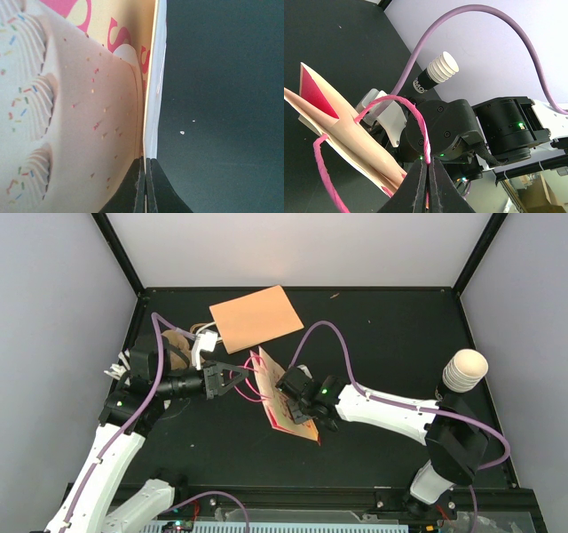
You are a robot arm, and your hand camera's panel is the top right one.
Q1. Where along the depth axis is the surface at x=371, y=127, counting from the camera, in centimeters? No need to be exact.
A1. 24 cm

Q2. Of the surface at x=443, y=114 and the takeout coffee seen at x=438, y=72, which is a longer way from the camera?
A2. the takeout coffee seen at x=438, y=72

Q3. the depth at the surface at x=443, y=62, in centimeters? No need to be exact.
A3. 61 cm

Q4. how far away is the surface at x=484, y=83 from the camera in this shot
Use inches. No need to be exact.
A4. 30 in

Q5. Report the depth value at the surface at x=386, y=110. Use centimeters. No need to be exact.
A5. 24 cm

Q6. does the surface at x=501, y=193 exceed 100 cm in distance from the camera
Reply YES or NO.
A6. NO

